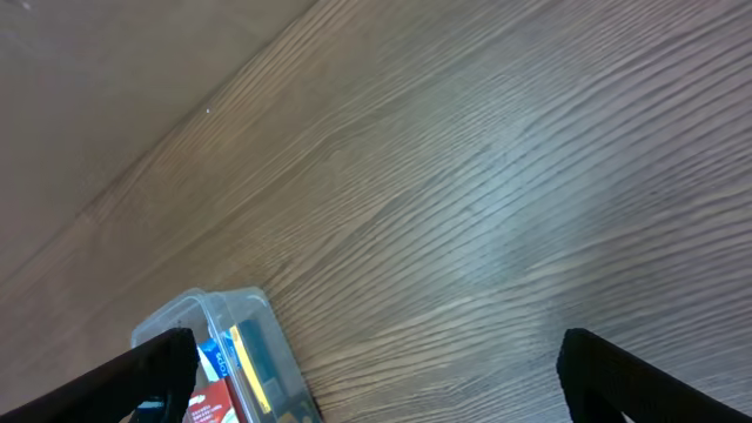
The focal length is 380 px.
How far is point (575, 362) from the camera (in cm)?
8.8
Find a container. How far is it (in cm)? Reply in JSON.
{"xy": [226, 316], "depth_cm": 41.5}
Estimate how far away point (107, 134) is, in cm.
51.6
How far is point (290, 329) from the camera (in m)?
0.46
